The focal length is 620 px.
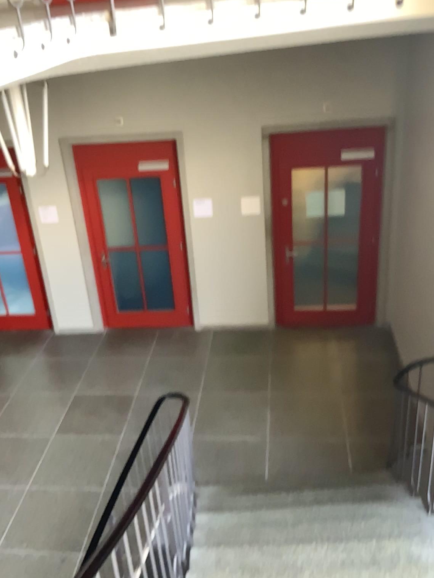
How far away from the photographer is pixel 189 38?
3.57m

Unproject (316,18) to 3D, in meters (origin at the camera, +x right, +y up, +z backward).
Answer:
(0.60, 1.64, -3.73)

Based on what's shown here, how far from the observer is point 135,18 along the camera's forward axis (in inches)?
137

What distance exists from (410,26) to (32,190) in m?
3.00

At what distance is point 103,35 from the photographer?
131 inches

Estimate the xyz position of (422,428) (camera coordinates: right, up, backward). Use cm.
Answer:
(139, -95, -425)

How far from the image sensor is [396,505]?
14.6ft

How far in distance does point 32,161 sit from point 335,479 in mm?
3404

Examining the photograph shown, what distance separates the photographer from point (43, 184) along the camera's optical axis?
4.92 metres

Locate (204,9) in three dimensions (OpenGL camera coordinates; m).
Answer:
(-0.07, 1.62, -3.57)

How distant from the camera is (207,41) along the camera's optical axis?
361cm

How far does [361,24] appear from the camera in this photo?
3.78 metres

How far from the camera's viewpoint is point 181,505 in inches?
128

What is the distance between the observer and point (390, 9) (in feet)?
12.3
